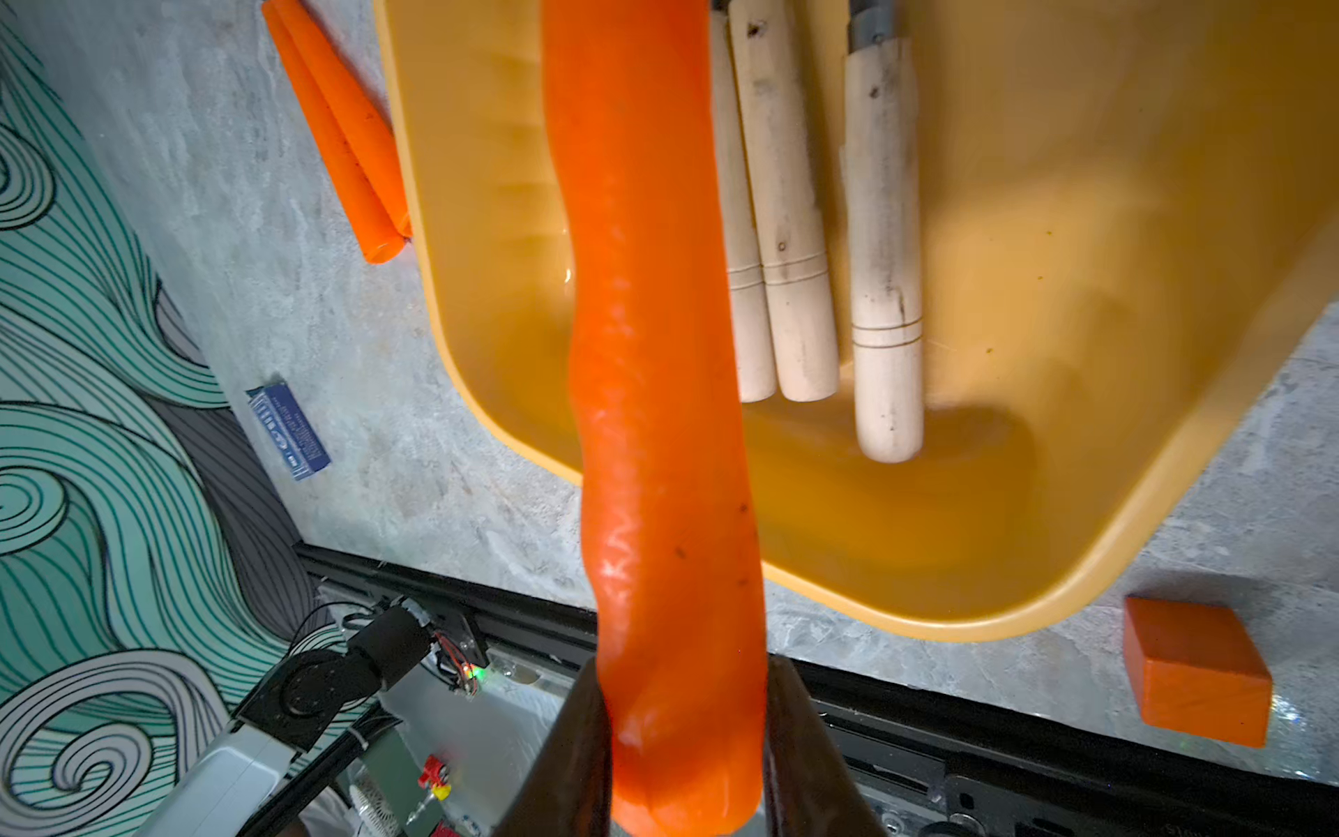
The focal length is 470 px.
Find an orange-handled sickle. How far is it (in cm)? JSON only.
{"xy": [621, 82], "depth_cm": 6.2}
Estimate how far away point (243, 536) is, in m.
0.634
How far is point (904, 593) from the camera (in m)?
0.151
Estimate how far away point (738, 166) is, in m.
0.167
